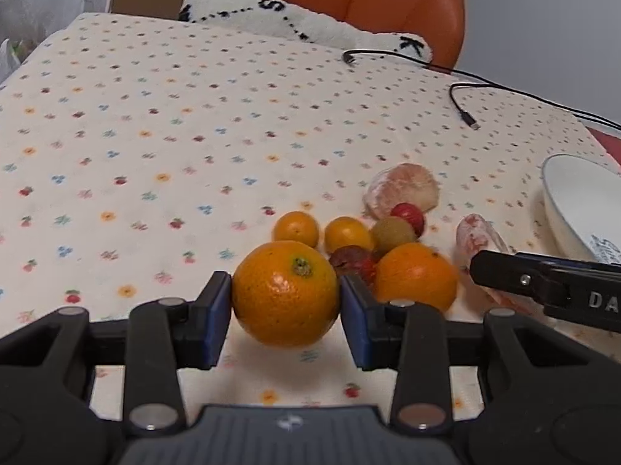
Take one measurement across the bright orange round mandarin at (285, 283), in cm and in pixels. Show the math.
Physical span: about 3.5 cm
Edge pixels: (285, 240), (285, 346)
Span in the image = 346 - 240 = 106 px
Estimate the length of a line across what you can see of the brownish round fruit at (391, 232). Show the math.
Physical span: about 2.3 cm
Edge pixels: (374, 240), (410, 224)
Span in the image = sqrt((410 - 374)^2 + (240 - 224)^2) = 39 px
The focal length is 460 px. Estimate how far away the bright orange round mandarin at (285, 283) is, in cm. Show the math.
Depth = focal length * physical span / span in the image = 460 * 3.5 / 106 = 15.2 cm
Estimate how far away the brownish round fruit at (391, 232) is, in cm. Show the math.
Depth = focal length * physical span / span in the image = 460 * 2.3 / 39 = 27.1 cm
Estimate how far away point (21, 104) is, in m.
0.293
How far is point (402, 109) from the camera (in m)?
0.450
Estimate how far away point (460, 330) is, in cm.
10.1
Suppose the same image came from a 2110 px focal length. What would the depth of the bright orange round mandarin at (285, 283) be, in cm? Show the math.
Depth = focal length * physical span / span in the image = 2110 * 3.5 / 106 = 69.7 cm
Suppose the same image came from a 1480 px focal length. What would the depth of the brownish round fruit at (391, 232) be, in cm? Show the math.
Depth = focal length * physical span / span in the image = 1480 * 2.3 / 39 = 87.3 cm
